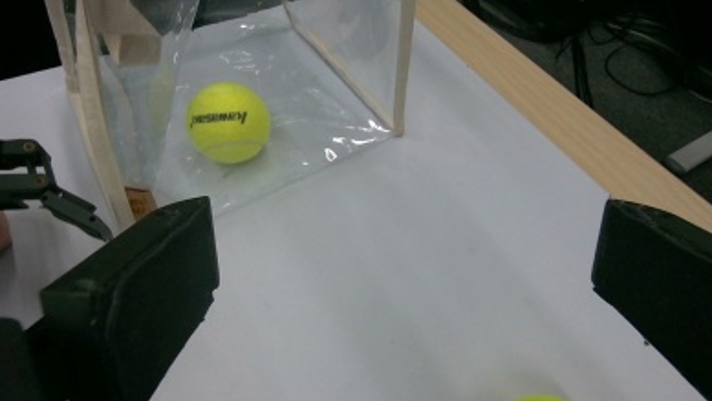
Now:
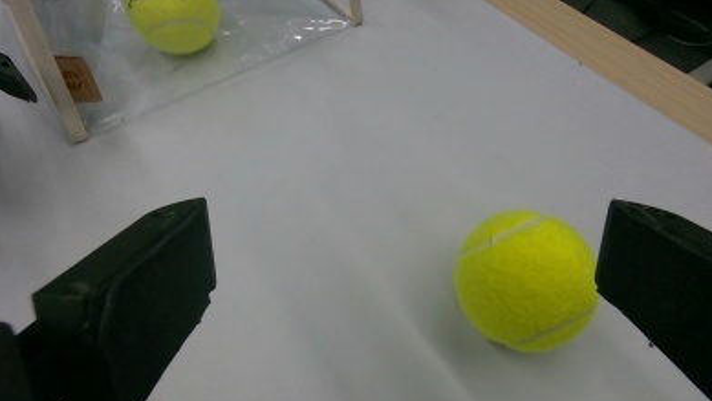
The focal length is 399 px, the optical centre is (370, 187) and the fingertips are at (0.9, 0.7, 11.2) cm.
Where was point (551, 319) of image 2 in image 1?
out of view
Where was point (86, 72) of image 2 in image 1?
[151, 201]
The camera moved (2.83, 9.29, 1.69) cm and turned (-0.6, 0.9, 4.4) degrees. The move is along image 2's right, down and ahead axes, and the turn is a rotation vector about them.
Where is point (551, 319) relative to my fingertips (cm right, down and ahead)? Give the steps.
Same point in image 1: out of view, so can't triangulate
Depth by eye: about 16.4 cm
Right of the camera = (x - centre x) * depth / focal length = (551 - 370) * 16.4 / 399 = 7.4 cm
Down from the camera = (y - centre y) * depth / focal length = (319 - 187) * 16.4 / 399 = 5.4 cm
From the fingertips = (right, down, depth) - fingertips = (7.4, 5.4, 16.4) - (0.9, 0.7, 11.2) = (6.5, 4.7, 5.2) cm
Between the fingers? no
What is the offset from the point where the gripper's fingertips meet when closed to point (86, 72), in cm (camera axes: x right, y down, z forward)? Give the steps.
Same point in image 1: (151, 201)
Lens distortion: small
Corrected for the turn = (151, 201) rotated by (0.6, -0.9, -4.4) degrees = (144, 214)
Parallax in y = 214 - 72 = 142 px
Pixels from centre = 214 - 187 = 27 px
Depth = (focal length * move down - pixels from centre * move ahead) / parallax = (399 * 9.29 - 27 * 1.69) / 142 = (3706.71 - 45.63) / 142 = 3661.08 / 142 = 25.8 cm
Right of the camera: about -18.6 cm
Down from the camera: about -7.5 cm
From the fingertips = (right, down, depth) - fingertips = (-18.6, -7.5, 25.8) - (0.9, 0.7, 11.2) = (-19.5, -8.2, 14.6) cm
Between the fingers? no
